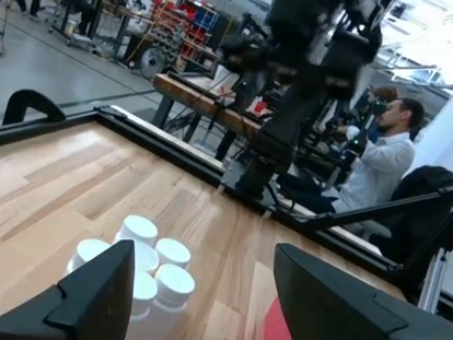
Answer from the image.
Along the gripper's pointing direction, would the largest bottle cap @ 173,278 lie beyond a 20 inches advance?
No

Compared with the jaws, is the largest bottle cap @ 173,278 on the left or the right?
Left

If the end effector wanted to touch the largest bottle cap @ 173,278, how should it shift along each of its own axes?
0.6 inches to the left, then 4.5 inches down, then 6.6 inches forward

